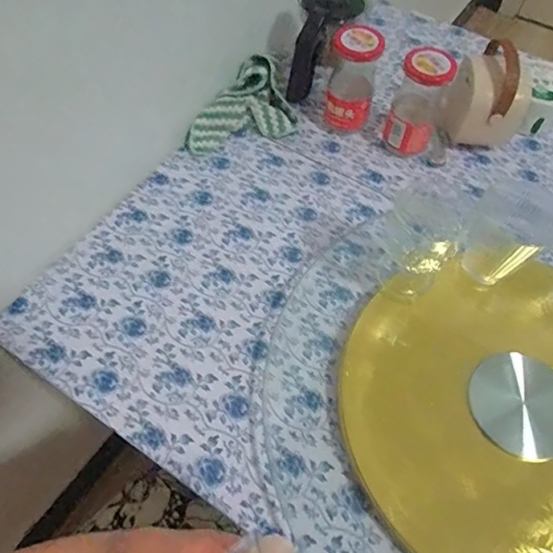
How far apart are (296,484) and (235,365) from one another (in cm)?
12.4

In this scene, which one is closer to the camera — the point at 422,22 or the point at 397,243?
the point at 397,243

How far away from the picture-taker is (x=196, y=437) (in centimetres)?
43.2

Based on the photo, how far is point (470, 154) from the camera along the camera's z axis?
0.637m

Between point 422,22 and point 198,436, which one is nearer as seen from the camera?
point 198,436

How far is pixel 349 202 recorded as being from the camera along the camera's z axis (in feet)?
1.904

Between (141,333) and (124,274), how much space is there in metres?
0.075

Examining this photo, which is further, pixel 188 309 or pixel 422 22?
pixel 422 22

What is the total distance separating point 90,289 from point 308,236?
249mm

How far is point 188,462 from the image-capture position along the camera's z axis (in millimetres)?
421

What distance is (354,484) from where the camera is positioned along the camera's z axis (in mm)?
416

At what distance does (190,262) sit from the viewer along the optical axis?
1.725 ft

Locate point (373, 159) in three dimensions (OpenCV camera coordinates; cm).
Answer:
(12.8, -15.4, 62.1)

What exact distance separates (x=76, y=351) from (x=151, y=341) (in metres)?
0.073

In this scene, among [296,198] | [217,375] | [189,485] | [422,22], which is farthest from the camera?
[422,22]

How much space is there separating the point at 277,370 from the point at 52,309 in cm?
24.4

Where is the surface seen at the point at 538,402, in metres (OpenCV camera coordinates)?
(0.235, 0.113, 0.422)

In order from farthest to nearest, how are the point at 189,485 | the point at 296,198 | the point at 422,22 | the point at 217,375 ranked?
the point at 422,22 → the point at 296,198 → the point at 217,375 → the point at 189,485

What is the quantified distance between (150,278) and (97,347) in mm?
92

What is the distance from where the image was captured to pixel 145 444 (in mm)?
428

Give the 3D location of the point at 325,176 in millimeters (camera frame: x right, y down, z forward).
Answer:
(63, -129, 605)

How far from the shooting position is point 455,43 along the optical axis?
0.772 meters

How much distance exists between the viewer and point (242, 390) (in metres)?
0.456
